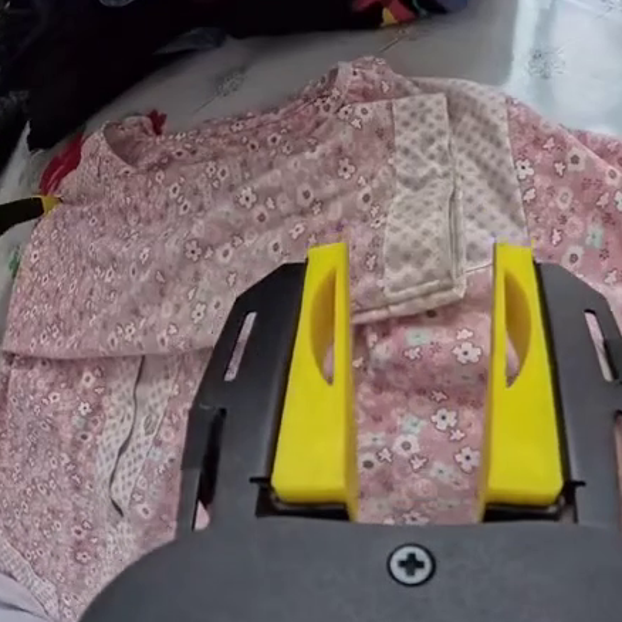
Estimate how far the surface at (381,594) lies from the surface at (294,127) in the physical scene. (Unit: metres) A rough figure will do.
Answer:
0.28 m
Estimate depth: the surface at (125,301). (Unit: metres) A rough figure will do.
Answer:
0.32 m
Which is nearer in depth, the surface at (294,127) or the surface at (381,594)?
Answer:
the surface at (381,594)
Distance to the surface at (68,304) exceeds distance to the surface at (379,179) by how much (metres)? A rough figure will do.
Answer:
0.13 m
